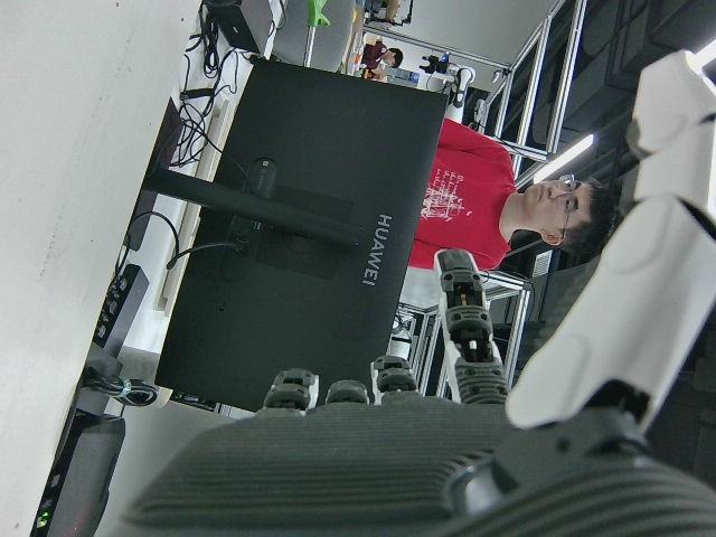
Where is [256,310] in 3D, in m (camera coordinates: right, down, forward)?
(-0.148, 0.055, 0.749)

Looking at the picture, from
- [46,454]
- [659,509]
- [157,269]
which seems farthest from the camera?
[157,269]

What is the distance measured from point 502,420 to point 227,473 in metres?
0.055

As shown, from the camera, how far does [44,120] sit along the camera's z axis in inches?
15.51

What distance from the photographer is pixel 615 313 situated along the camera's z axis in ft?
0.309

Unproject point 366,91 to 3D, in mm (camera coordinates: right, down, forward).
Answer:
(11, -282, 807)

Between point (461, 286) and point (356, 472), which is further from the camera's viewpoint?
point (461, 286)

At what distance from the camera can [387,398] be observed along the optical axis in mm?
236

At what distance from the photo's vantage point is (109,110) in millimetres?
482

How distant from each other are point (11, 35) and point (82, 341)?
0.313m

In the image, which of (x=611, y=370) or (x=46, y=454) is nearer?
(x=611, y=370)

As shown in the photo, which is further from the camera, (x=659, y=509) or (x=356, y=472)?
(x=356, y=472)

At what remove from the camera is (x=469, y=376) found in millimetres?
198

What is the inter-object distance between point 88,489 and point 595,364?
811 millimetres

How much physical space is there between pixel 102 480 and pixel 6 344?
444mm

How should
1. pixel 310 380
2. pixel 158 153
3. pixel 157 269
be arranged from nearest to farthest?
1. pixel 310 380
2. pixel 158 153
3. pixel 157 269

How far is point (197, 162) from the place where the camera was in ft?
3.175

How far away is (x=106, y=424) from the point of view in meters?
0.749

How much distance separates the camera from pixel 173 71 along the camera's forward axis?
0.596 metres

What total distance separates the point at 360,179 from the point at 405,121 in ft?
0.382

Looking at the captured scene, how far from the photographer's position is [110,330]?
2.473 feet

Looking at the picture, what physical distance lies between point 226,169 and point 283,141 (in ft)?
0.318

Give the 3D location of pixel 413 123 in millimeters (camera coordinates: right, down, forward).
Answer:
(83, -228, 796)
